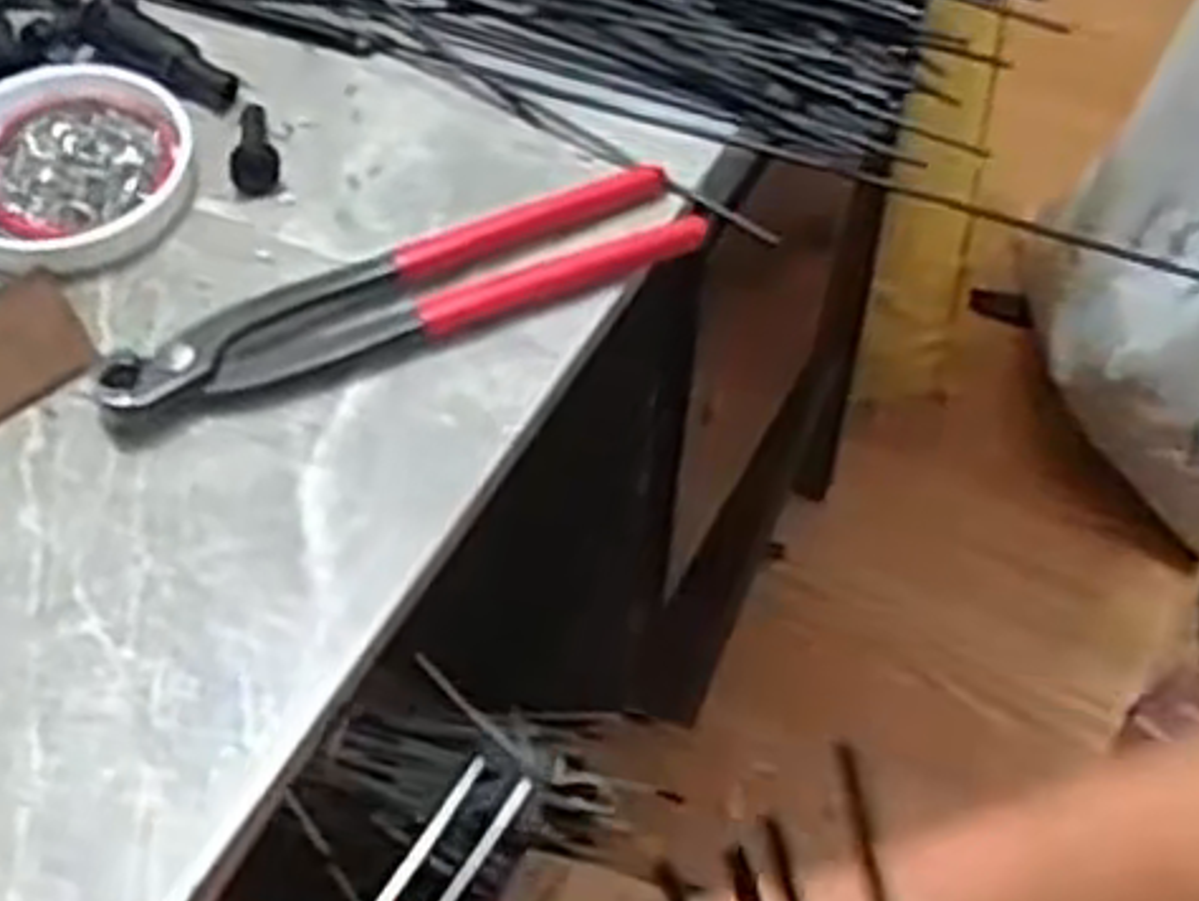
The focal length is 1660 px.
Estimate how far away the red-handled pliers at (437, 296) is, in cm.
51.7
